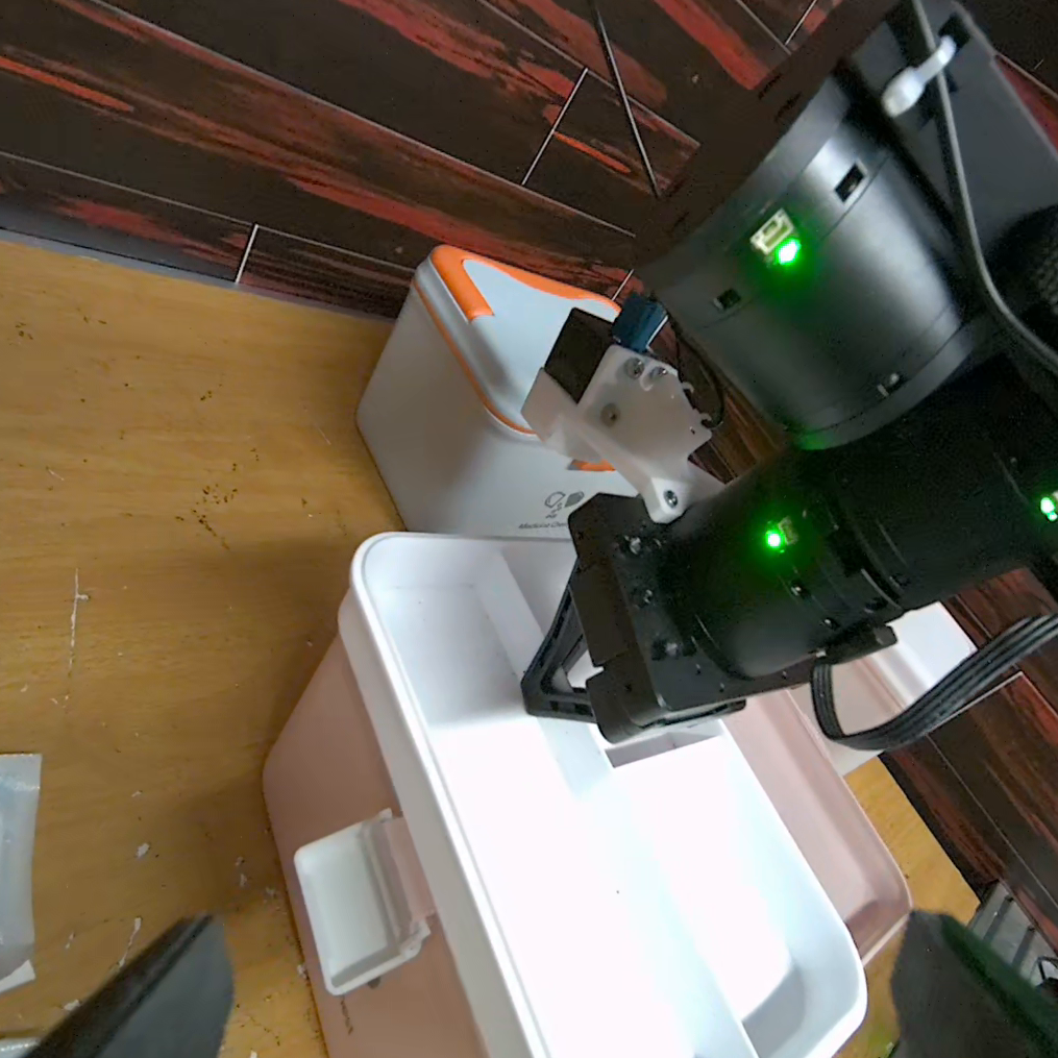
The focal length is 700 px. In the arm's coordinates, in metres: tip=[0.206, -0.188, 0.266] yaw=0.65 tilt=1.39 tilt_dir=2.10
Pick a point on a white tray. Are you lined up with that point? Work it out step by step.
White tray: at (498, 746)
Going straight down, the gripper lands: below the picture
Gap right in the picture ≈ 0.053 m
Gap up in the picture ≈ 0.123 m
Picture right, in the arm's axes = (cos(yaw), sin(yaw)) = (cos(0.65), sin(0.65)) = (0.796, 0.605)
Picture up, in the arm's axes = (-sin(yaw), cos(yaw)) = (-0.605, 0.796)
Move = gap right * picture right + gap up * picture up = 0.053 * (0.796, 0.605) + 0.123 * (-0.605, 0.796) = (-0.032, 0.130) m
Target = tip + move = (0.206, -0.188) + (-0.032, 0.130) = (0.174, -0.058) m
Distance to move = sqrt((-0.032)^2 + 0.130^2) = 0.134 m
Lined up (within 0.02 m)? 0.134 >= 0.02, so no
